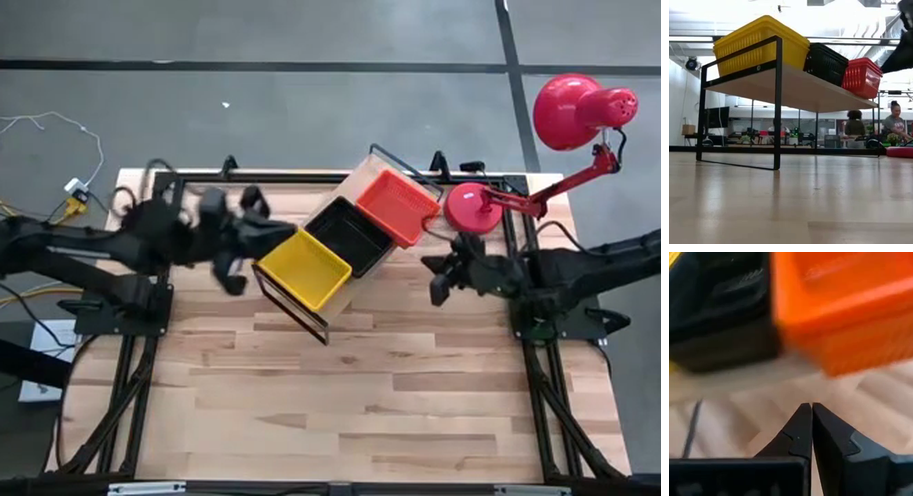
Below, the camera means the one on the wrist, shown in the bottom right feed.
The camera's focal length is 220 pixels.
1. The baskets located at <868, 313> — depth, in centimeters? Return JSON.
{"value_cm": 9.4}
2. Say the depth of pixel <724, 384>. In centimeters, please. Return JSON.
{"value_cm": 19.7}
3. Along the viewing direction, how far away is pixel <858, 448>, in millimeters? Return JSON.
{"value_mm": 63}
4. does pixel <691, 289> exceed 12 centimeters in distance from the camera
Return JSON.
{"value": true}
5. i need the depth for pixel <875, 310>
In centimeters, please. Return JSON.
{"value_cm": 9.3}
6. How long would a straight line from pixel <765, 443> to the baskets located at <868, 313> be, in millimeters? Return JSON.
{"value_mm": 264}
